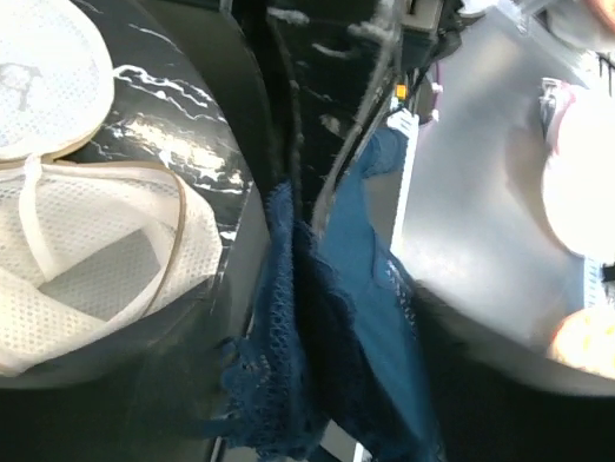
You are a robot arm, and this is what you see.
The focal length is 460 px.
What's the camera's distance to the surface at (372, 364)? Approximately 14.4 cm.
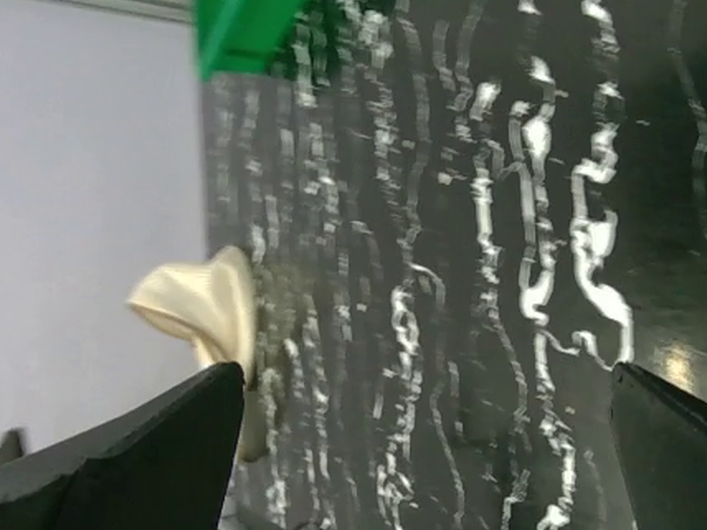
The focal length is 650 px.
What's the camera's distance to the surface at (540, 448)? Approximately 29.3 cm.
